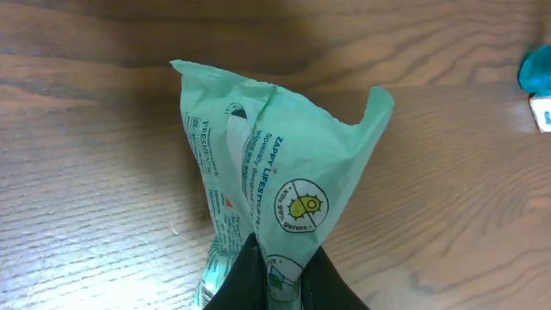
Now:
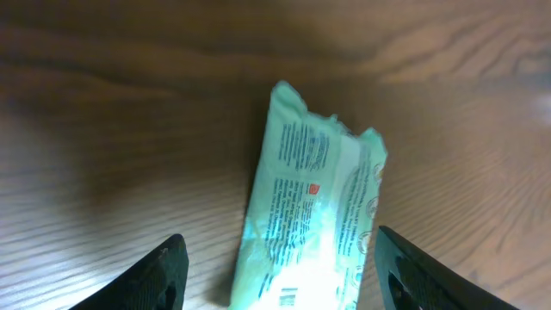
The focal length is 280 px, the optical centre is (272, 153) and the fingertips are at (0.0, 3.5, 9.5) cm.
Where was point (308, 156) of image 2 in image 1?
[208, 162]
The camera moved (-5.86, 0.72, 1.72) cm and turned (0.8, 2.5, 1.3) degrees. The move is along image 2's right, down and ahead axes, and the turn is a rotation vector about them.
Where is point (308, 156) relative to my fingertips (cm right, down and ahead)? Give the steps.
In image 1: (208, 162)
Lens distortion: small
With the camera's turn undone = (208, 162) rotated by (-0.8, -2.5, -1.3) degrees = (195, 168)
Shift in x = 195 - 308 = -113 px
Pixels from centre = 195 - 272 = -77 px
Depth = (focal length · move right - pixels from centre · move ahead) / shift = (280 · (-5.86) - (-77) · 1.72) / (-113) = (-1640.8 - (-132.44)) / (-113) = -1508.36 / (-113) = 13.3 cm
Right of the camera = (x - centre x) · depth / focal length = (308 - 272) · 13.3 / 280 = 1.7 cm
Down from the camera = (y - centre y) · depth / focal length = (156 - 153) · 13.3 / 280 = 0.1 cm
Offset = (right, down, depth) - fingertips = (1.7, 0.1, 13.3) - (0.0, 3.5, 9.5) = (1.7, -3.4, 3.8) cm
Is that point where the fingertips would close? no
